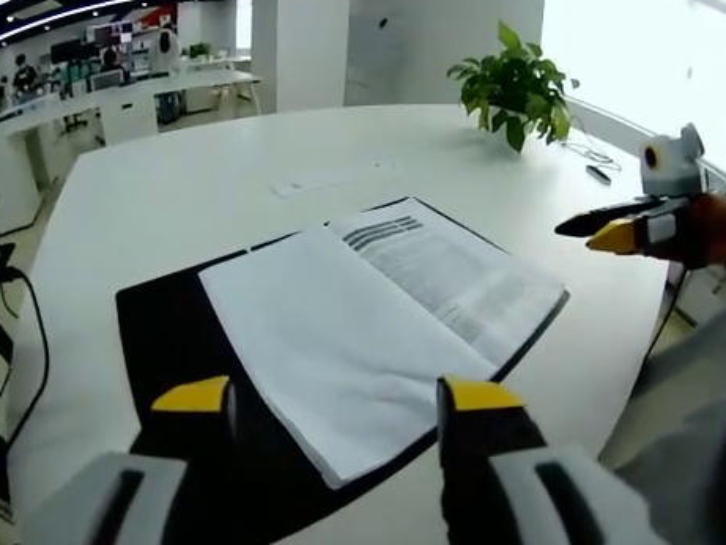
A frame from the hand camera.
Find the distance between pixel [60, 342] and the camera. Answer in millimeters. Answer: 246 millimeters.
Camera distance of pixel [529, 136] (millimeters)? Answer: 1125 millimeters.
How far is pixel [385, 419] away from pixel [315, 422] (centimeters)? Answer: 6 centimeters.
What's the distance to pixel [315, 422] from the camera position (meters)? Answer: 0.25 meters.
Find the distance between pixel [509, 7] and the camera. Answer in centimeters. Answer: 180 centimeters.
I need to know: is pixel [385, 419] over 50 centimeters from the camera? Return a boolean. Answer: False
